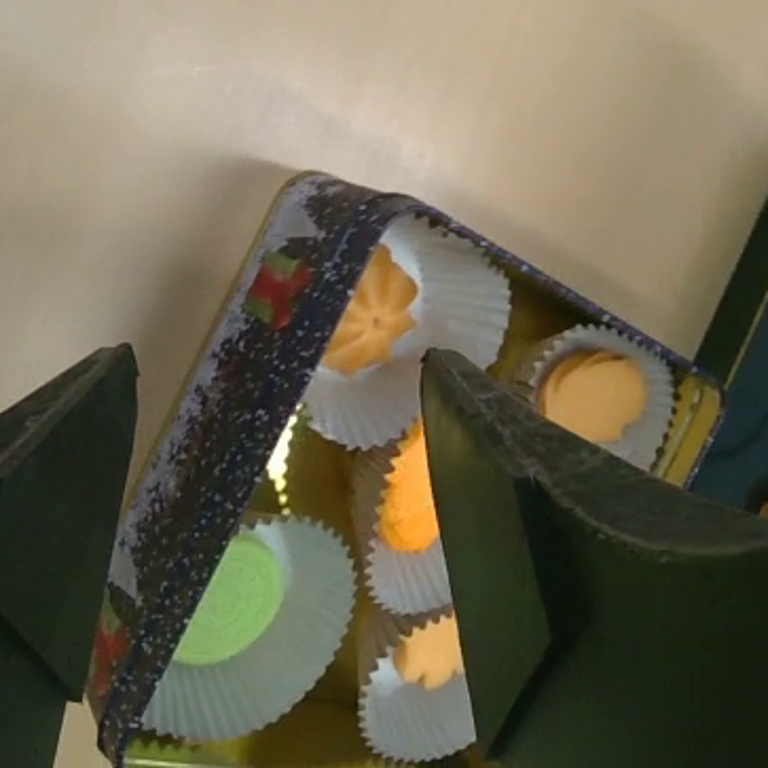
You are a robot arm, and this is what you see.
Of left or right, which half of the picture contains the white pleated paper cup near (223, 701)?
=> left
Moving the white pleated paper cup the greatest distance sideways to touch a side border, which border, left or right, would it touch?
=> right
If the image is covered over from the bottom upward, is the orange swirl cookie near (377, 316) hidden before the white pleated paper cup?
=> no
